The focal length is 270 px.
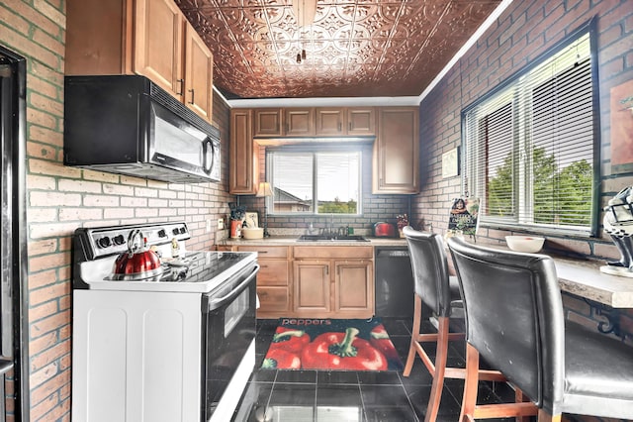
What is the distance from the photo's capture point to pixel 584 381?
2.67 ft

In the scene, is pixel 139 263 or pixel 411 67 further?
pixel 411 67

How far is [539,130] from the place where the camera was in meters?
1.54

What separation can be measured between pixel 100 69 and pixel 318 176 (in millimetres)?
2559

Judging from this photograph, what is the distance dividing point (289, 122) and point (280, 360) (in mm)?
2393

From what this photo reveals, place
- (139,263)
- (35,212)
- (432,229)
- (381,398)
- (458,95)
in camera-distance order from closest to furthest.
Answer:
(35,212) → (139,263) → (381,398) → (458,95) → (432,229)

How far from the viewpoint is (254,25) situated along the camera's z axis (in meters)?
1.90

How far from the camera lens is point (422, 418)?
61.0 inches

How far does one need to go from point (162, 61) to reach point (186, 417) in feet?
5.57

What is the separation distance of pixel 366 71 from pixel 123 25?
1917 millimetres

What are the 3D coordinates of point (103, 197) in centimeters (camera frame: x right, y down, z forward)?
(-110, -7, 141)

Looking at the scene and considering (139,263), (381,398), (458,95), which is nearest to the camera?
(139,263)

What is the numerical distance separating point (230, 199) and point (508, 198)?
278 cm

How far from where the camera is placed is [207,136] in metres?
1.76

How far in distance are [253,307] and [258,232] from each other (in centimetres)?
136

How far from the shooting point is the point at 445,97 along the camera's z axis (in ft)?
8.39

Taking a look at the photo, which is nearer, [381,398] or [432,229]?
[381,398]

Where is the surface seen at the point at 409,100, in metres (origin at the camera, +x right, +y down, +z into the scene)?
(1.08, -1.27, 3.14)

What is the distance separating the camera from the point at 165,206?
1958mm

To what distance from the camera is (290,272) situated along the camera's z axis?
2.86 metres

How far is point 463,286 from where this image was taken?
115 cm

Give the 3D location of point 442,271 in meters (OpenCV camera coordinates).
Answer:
(0.68, 0.33, 1.46)

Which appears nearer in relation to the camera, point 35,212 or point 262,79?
point 35,212
